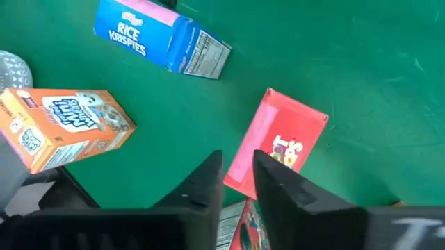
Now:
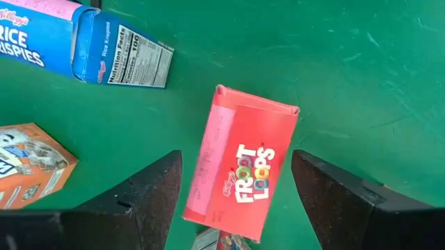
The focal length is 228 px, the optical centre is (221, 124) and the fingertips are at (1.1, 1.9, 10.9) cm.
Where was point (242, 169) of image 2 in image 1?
[275, 154]
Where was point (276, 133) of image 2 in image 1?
[306, 132]
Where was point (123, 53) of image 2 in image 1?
[198, 51]
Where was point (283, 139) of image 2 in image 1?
[311, 138]
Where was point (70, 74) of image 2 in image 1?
[162, 65]
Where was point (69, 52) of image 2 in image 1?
[166, 49]
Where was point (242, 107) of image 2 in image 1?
[284, 108]
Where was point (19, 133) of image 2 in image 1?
[98, 97]
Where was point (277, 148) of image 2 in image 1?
[305, 143]
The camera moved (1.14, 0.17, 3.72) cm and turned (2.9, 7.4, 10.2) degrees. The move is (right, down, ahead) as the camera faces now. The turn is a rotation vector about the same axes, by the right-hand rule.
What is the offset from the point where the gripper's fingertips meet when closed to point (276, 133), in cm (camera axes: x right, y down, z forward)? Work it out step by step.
Same point in image 1: (306, 132)
Lens distortion: small
Without the rotation = (306, 132) rotated by (-2.9, -7.4, -10.2) degrees = (275, 131)
Parallax in y = 131 - 133 = -2 px, too small to triangulate
Depth ≈ 10.1 cm
Right of the camera = (x - centre x) * depth / focal length = (276 - 221) * 10.1 / 228 = 2.4 cm
Down from the camera = (y - centre y) * depth / focal length = (133 - 124) * 10.1 / 228 = 0.4 cm
Offset = (right, down, depth) - fingertips = (2.4, 0.4, 10.1) - (1.1, 1.9, 10.9) = (1.3, -1.5, -0.8) cm
Is that point where the fingertips would close? maybe
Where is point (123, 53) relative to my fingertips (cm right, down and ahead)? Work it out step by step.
Same point in image 1: (198, 51)
Lens distortion: small
Without the rotation = (198, 51) rotated by (-2.9, -7.4, -10.2) degrees = (157, 70)
Parallax in x = 157 - 123 = 34 px
Pixels from centre = 157 - 221 = -64 px
Depth = (focal length * move right - pixels from centre * move ahead) / parallax = (228 * 1.14 - (-64) * 3.72) / 34 = (259.92 - (-238.08)) / 34 = 498 / 34 = 14.6 cm
Right of the camera = (x - centre x) * depth / focal length = (123 - 221) * 14.6 / 228 = -6.3 cm
Down from the camera = (y - centre y) * depth / focal length = (53 - 124) * 14.6 / 228 = -4.5 cm
Offset = (right, down, depth) - fingertips = (-6.3, -4.5, 14.6) - (1.1, 1.9, 10.9) = (-7.4, -6.4, 3.7) cm
Is that point where the fingertips would close? no
